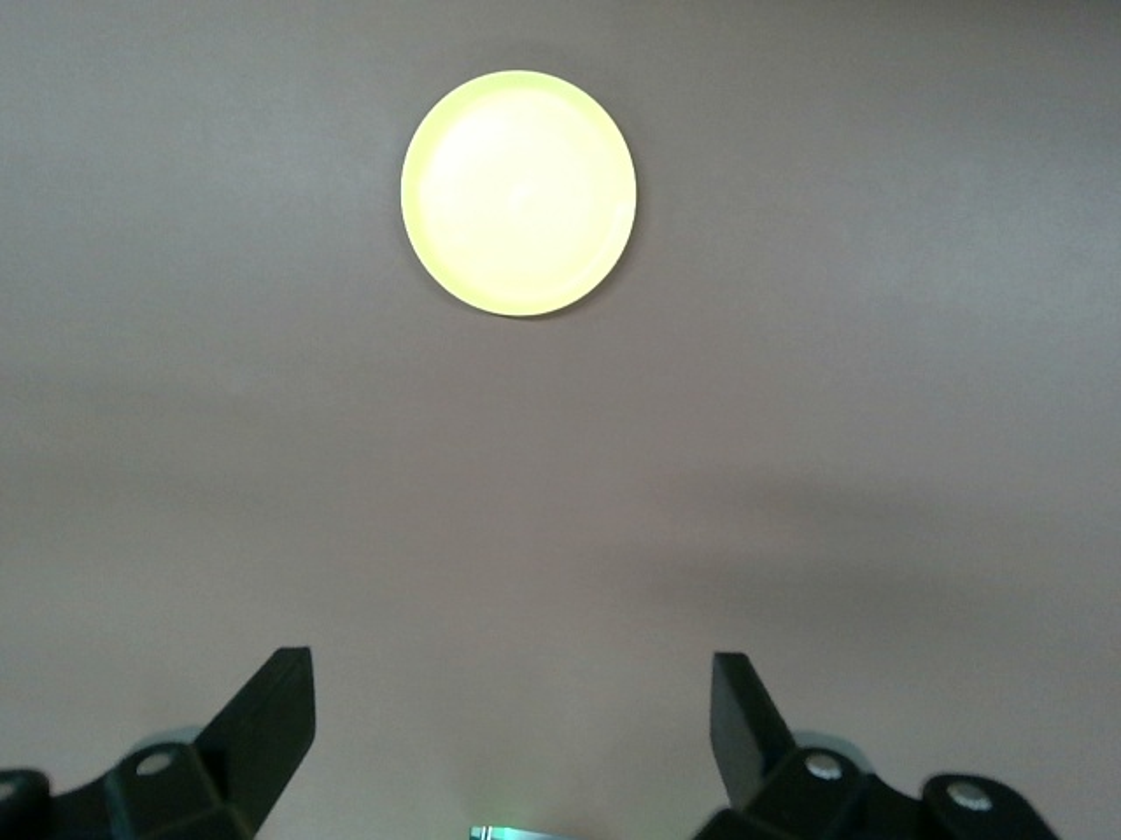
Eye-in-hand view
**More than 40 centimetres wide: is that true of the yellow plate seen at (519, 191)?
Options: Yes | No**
No

